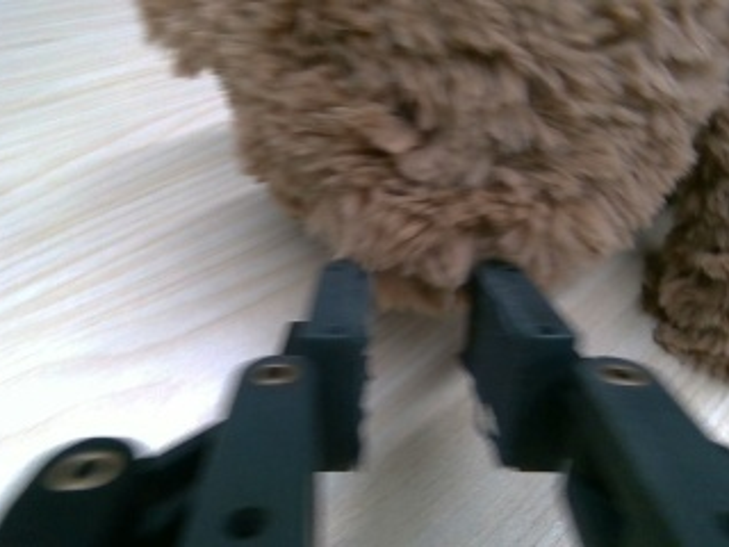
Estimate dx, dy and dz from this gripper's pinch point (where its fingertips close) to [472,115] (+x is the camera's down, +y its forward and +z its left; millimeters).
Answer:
(-36, -24, -7)

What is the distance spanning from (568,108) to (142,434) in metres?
0.12

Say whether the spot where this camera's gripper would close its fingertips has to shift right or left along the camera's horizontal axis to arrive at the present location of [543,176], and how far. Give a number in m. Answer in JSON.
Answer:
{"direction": "right", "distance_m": 0.022}

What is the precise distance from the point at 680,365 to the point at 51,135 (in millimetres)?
255

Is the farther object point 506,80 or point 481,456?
point 481,456

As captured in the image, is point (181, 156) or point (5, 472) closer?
point (5, 472)

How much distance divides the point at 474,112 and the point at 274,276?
9.4 cm

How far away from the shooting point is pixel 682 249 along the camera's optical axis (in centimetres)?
15.2

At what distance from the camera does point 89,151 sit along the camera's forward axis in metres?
0.21

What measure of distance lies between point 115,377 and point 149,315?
0.84 inches

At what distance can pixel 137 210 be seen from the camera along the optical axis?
18.3 cm

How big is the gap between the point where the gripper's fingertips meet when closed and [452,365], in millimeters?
37

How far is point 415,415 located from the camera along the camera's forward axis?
0.13m

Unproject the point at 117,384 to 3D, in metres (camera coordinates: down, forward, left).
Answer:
(0.030, 0.134, 0.066)

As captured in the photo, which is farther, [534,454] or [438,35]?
[438,35]

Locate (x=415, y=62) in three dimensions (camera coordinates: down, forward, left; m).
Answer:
(-0.037, 0.087, -0.009)

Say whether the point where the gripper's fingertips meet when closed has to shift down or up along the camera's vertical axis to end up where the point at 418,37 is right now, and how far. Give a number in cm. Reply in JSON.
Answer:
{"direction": "up", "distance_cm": 5.0}

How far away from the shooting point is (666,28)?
3.78 inches

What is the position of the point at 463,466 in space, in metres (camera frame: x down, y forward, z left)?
(0.048, 0.122, -0.025)

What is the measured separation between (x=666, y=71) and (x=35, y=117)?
247 mm

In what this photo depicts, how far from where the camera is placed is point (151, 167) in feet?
0.66

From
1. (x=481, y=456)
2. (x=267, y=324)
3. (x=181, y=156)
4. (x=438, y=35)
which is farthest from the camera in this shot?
(x=181, y=156)

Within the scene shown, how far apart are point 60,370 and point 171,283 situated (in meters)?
0.04

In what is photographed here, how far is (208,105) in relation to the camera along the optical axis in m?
0.24

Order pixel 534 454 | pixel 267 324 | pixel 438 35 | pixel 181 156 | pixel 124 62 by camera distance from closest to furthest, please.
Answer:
pixel 534 454, pixel 438 35, pixel 267 324, pixel 181 156, pixel 124 62

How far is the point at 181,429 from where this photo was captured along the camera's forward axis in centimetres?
12.4

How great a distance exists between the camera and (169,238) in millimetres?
173
